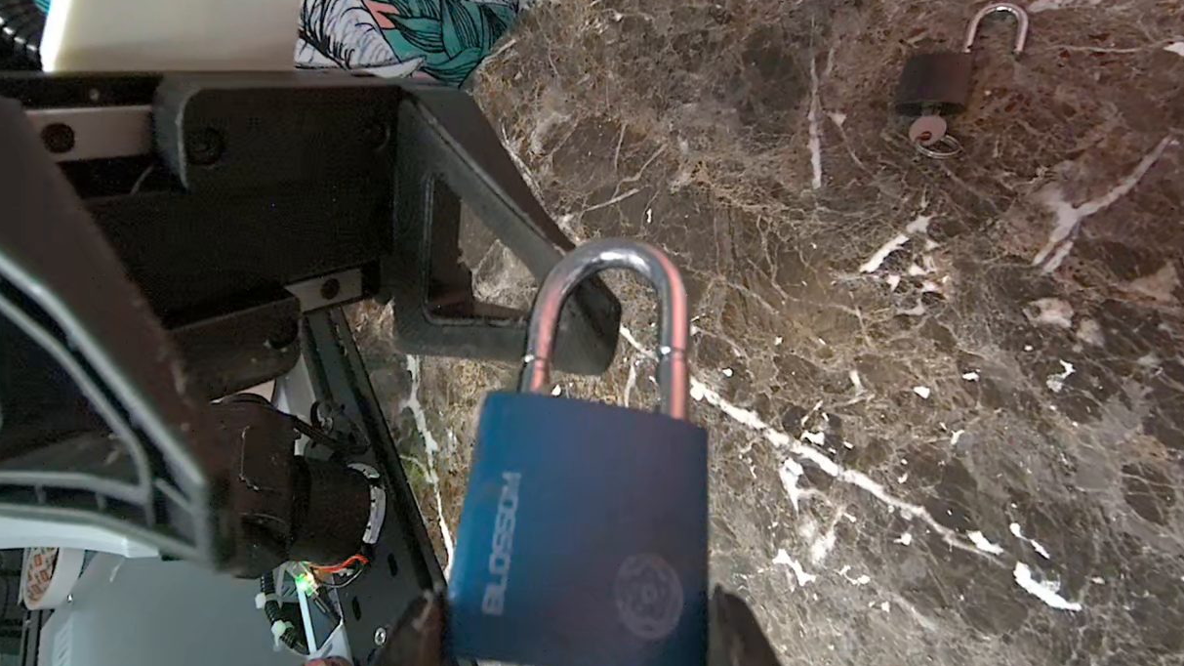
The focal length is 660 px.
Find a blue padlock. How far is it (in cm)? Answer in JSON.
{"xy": [584, 529], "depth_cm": 9.1}
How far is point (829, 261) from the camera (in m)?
0.345
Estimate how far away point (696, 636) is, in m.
0.085
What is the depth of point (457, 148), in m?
0.153
